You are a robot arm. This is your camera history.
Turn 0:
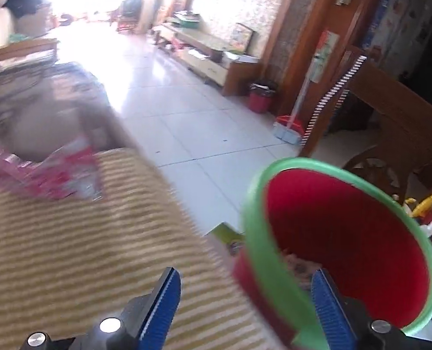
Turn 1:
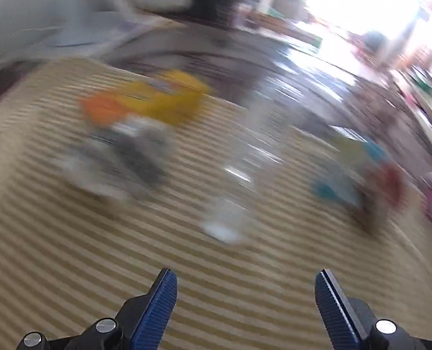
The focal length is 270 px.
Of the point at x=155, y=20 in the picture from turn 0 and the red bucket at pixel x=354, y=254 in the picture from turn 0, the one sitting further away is the point at x=155, y=20 in the picture from turn 0.
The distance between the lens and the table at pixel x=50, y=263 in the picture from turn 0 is 8.0 in.
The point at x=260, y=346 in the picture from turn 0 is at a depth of 7.2 in.
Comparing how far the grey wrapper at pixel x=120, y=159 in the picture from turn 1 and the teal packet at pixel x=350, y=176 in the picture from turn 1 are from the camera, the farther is the teal packet.
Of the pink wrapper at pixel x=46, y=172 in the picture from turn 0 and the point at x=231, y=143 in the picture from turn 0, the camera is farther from the point at x=231, y=143 in the picture from turn 0.
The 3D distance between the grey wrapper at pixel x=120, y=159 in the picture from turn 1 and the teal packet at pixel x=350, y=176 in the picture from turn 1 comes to 8.3 in.
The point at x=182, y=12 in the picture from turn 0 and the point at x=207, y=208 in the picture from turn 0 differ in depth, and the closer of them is the point at x=207, y=208 in the picture from turn 0.
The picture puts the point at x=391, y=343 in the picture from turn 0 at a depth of 2.1 in.
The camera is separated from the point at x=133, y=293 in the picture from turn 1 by 6.4 in.
